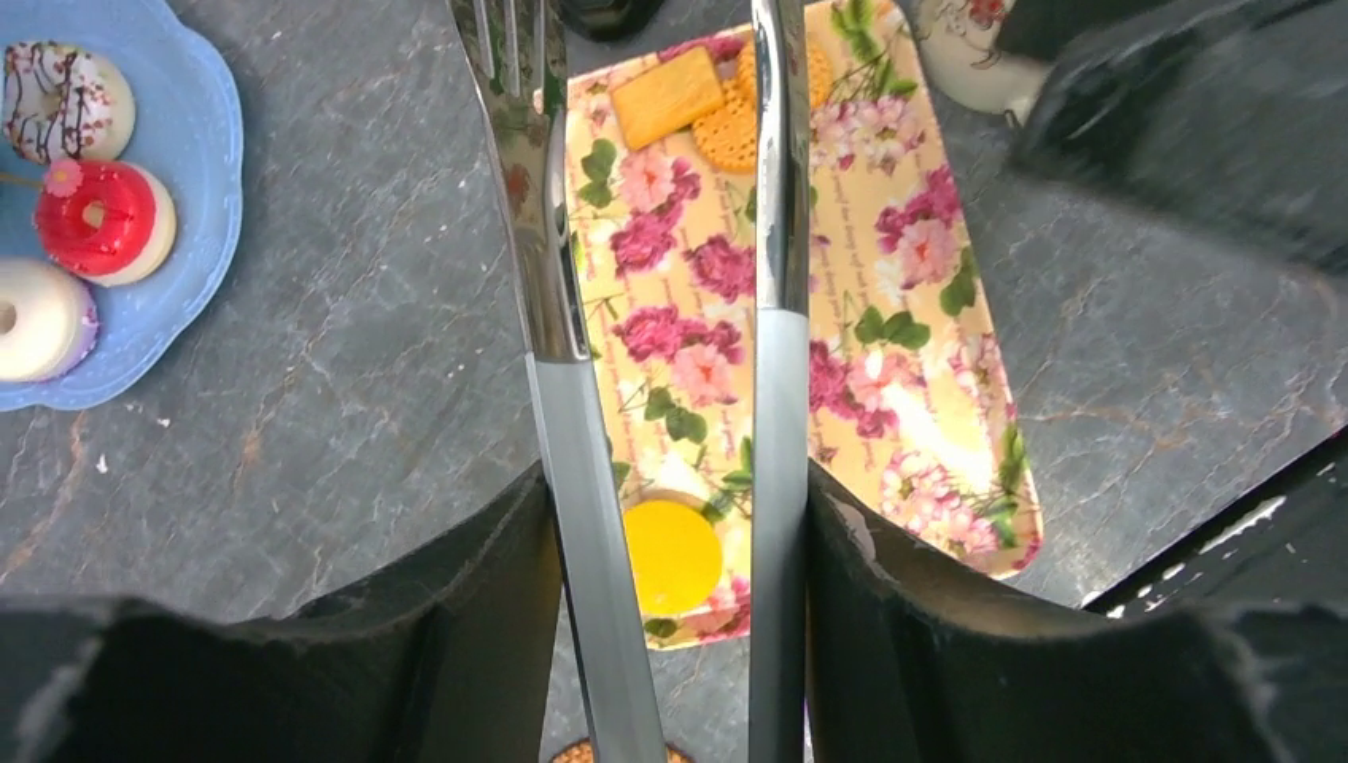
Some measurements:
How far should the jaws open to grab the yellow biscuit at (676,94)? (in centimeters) 3.5 cm.
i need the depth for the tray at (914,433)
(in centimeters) 34.4 cm.
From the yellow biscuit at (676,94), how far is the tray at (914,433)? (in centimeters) 20.7 cm.
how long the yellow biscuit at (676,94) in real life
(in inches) 2.1 in.
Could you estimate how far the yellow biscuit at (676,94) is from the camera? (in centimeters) 34.2 cm.
